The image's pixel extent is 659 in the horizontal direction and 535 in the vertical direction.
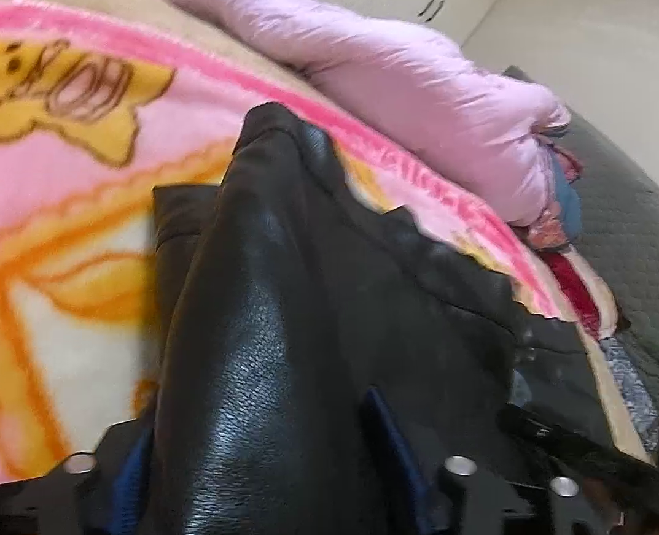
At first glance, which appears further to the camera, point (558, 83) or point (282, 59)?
point (558, 83)

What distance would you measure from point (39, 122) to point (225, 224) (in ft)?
0.601

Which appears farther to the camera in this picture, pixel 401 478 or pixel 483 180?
pixel 483 180

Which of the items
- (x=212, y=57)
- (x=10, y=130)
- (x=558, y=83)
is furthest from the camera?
(x=558, y=83)

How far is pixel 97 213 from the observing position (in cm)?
16.9

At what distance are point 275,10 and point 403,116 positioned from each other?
1.256ft

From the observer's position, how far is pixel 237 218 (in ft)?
0.395

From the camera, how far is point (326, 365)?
118mm

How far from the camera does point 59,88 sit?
0.692 ft

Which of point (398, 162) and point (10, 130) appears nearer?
point (10, 130)

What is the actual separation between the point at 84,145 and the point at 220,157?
10.6 centimetres

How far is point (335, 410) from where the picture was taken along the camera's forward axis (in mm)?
111

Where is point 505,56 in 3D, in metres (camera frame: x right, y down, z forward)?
(1.236, -1.421, 2.059)

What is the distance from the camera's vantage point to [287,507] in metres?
0.076

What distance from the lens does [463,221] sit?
1.890 ft

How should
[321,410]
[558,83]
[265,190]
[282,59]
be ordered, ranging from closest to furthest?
1. [321,410]
2. [265,190]
3. [282,59]
4. [558,83]

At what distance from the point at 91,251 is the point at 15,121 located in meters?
0.125

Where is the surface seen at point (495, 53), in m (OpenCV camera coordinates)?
(1.203, -1.481, 2.132)

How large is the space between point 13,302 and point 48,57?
0.234 meters

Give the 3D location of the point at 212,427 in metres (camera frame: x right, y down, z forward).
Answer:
(-0.026, 0.037, 0.079)

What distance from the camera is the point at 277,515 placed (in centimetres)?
7.4

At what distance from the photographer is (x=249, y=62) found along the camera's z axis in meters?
0.639

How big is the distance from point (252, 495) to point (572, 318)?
1.014 m
